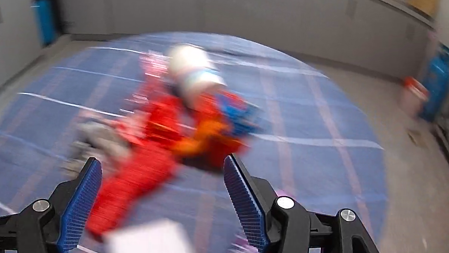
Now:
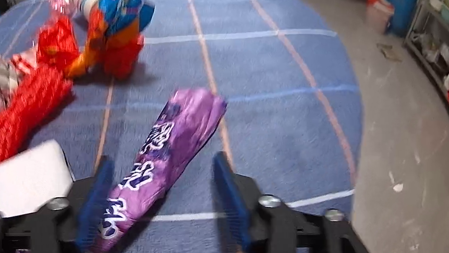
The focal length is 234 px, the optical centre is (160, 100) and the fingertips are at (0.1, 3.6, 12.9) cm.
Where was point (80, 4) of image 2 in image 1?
[178, 78]
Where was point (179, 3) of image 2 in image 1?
[257, 96]
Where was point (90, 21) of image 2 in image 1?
[197, 107]
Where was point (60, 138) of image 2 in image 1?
[168, 213]
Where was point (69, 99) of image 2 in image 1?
[171, 176]
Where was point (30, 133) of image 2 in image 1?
[135, 201]
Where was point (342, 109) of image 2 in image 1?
[376, 215]
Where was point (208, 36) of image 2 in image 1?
[282, 138]
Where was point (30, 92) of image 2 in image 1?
[144, 167]
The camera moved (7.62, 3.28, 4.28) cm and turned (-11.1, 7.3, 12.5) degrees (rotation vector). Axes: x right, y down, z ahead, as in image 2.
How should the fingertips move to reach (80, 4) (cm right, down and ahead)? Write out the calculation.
In image 1: (178, 78)
Lens distortion: too large to triangulate
Estimated depth ~ 26.3 cm
Right of the camera ~ -10.0 cm
Down from the camera ~ -12.0 cm
Offset = (right, down, depth) - fingertips = (-10.0, -12.0, 26.3) - (0.1, 3.6, 12.9) = (-10.1, -15.6, 13.4) cm
Between the fingers? no
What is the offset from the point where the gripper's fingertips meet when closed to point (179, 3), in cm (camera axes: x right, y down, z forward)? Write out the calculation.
In image 1: (257, 96)
Lens distortion: too large to triangulate
Estimated depth ~ 30.5 cm
Right of the camera ~ 2.7 cm
Down from the camera ~ -13.4 cm
Offset = (right, down, depth) - fingertips = (2.7, -13.4, 30.5) - (0.1, 3.6, 12.9) = (2.6, -17.0, 17.6) cm
Between the fingers? no
